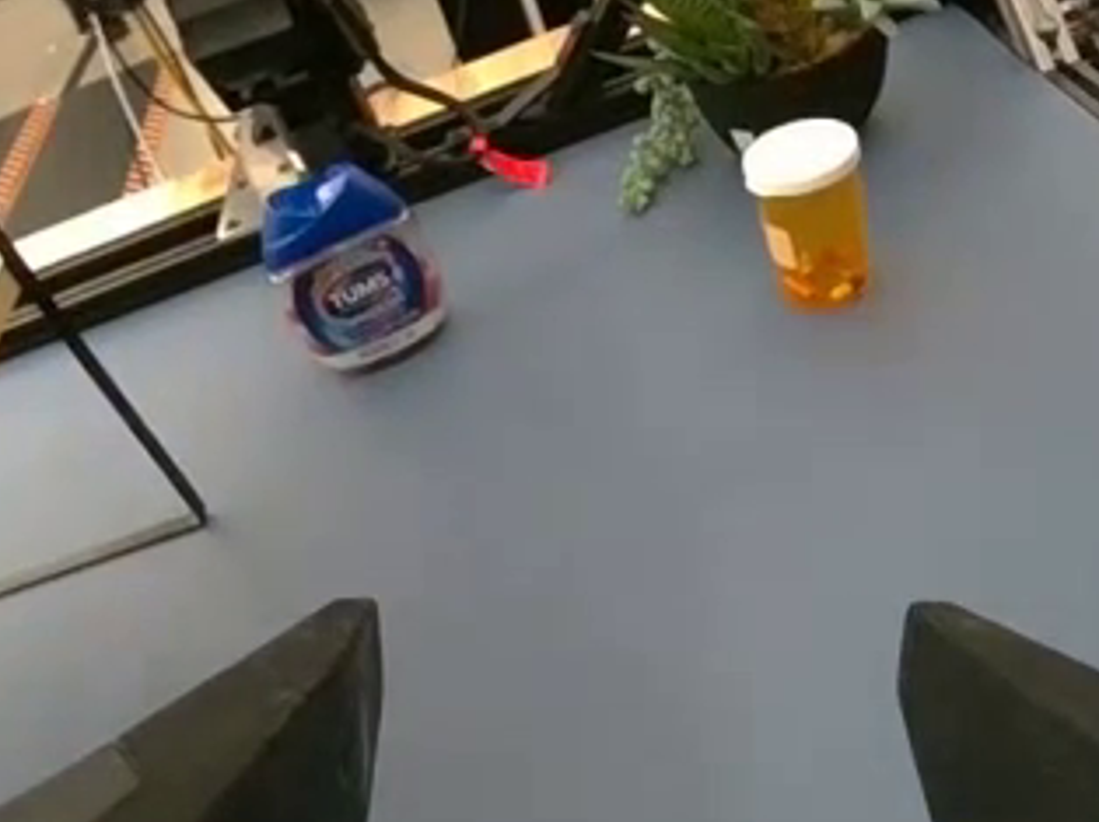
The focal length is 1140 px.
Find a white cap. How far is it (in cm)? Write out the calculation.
Pixel: (799, 155)
Endpoints: (743, 157), (859, 157)
Size in pixels = 859 − 743 = 116 px
True size ≈ 4.6 cm
Distance = focal length × true size ÷ size in pixels = 1140 × 4.6 ÷ 116 = 45.2 cm
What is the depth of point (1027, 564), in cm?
34.9
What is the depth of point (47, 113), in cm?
337.2
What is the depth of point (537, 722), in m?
0.37
